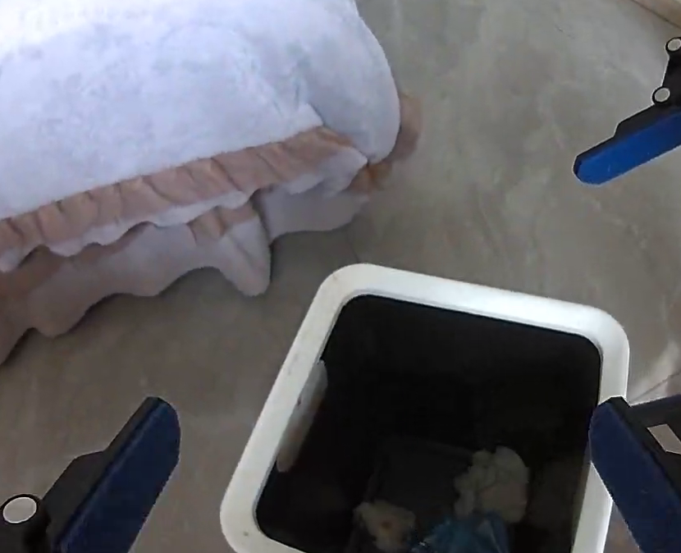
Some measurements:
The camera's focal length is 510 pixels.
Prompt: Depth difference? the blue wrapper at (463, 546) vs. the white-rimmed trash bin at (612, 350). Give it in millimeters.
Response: 118

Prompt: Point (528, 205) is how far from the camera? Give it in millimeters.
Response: 750

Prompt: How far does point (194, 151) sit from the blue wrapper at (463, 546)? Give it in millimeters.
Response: 463

